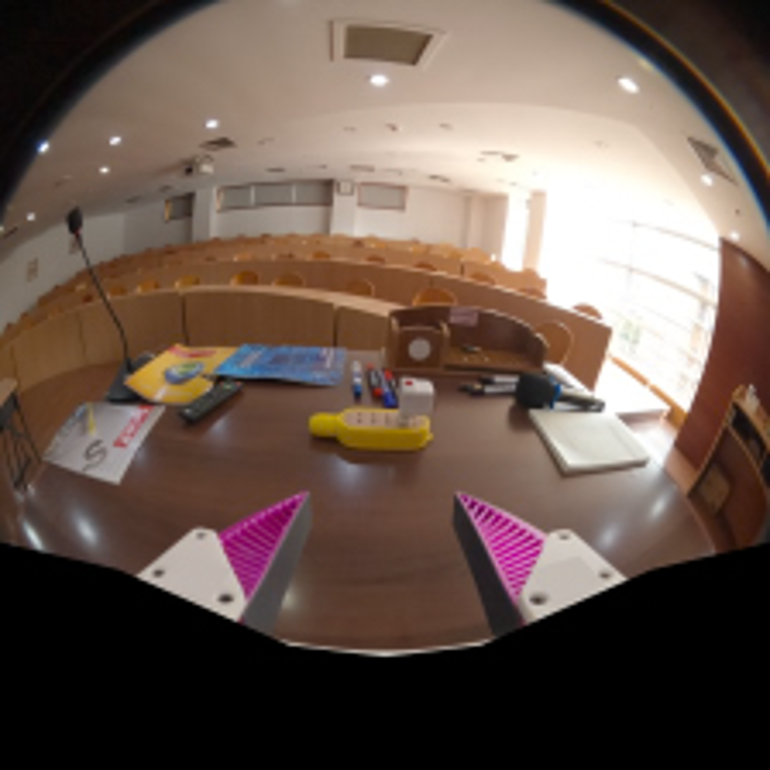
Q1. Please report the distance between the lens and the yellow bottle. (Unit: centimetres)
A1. 43 cm

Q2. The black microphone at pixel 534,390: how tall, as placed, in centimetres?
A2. 6 cm

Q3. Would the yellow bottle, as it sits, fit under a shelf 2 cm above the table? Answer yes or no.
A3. no

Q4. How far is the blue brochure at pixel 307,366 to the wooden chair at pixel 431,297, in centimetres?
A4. 212 cm

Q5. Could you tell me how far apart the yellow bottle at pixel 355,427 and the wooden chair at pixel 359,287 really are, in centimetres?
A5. 230 cm

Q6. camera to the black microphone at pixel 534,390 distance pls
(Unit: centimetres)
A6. 58 cm

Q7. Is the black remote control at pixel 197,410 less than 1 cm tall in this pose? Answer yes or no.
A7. no

